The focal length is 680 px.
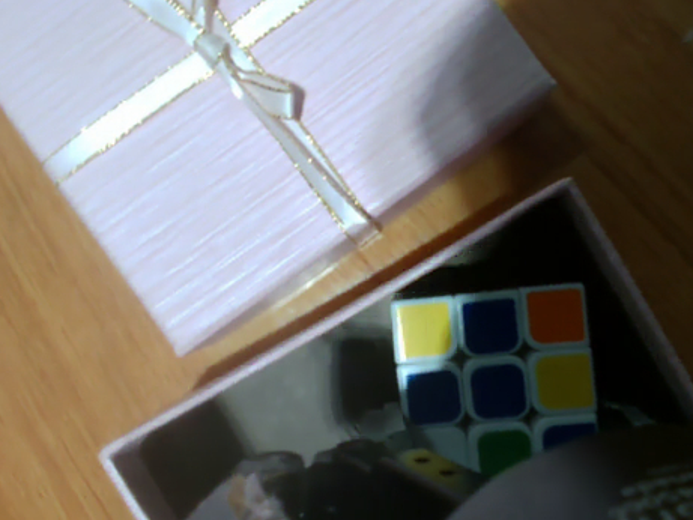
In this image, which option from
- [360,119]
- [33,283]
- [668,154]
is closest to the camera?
[360,119]

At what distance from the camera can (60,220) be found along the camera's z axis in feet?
0.862

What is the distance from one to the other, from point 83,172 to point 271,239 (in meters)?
0.065

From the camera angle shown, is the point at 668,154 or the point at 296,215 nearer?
the point at 296,215

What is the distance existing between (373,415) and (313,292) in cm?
5.0

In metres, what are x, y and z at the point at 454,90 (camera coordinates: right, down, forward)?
(0.034, -0.054, 0.215)

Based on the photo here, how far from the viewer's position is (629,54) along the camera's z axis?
0.790 feet

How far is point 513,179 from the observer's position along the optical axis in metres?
0.245

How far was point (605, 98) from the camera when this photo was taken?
0.242 metres

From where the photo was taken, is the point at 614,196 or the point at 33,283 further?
the point at 33,283

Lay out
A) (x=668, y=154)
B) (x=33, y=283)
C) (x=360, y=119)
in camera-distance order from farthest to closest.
(x=33, y=283), (x=668, y=154), (x=360, y=119)

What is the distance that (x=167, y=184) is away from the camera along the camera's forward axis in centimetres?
22.3

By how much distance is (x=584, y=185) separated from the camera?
0.796ft

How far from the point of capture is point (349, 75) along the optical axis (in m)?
0.217

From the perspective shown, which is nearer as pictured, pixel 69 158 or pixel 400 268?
pixel 69 158

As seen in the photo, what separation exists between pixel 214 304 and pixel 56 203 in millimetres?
86

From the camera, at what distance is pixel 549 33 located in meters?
0.243

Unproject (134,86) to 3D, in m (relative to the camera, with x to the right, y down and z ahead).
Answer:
(-0.068, -0.056, 0.223)

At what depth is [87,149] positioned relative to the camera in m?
0.224

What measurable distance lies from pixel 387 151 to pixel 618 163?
0.289 ft

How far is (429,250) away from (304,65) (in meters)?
0.079

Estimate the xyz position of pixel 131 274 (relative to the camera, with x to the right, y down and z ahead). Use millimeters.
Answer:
(-70, 5, 224)
